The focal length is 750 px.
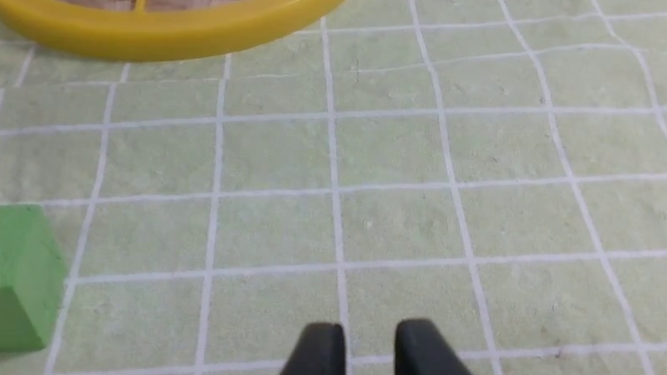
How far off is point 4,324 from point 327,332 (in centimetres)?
17.0

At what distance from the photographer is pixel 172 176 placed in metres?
0.313

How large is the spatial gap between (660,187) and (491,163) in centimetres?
6.7

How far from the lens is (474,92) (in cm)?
34.2

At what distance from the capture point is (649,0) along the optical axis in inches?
16.32

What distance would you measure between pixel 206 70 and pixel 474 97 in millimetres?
131

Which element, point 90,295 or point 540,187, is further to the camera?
point 540,187

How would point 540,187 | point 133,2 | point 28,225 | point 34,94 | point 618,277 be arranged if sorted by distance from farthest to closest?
point 133,2
point 34,94
point 540,187
point 618,277
point 28,225

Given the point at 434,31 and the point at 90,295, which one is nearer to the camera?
the point at 90,295

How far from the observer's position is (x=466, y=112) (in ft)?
1.092

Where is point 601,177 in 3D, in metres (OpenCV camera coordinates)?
(0.109, -0.004, 0.307)

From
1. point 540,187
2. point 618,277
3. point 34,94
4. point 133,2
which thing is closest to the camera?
point 618,277

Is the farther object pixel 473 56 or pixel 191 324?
pixel 473 56

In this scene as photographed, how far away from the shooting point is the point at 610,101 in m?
0.339

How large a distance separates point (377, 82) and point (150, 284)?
14.1 cm

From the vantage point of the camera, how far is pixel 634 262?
27.6 cm

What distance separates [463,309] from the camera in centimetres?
26.3

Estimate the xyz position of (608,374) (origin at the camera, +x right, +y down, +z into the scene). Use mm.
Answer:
(89, 60, 244)

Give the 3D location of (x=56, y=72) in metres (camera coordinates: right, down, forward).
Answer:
(-0.135, -0.056, 0.369)

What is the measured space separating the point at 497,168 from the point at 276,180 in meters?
0.092

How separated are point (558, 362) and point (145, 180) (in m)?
0.176

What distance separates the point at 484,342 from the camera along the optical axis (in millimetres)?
253

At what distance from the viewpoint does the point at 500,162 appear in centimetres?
31.4
